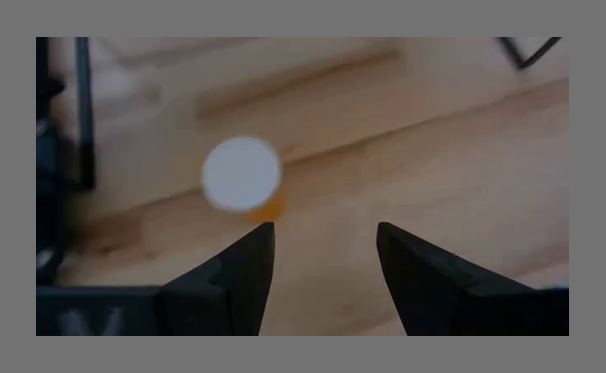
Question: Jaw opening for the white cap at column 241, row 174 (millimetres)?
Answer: ~46mm.

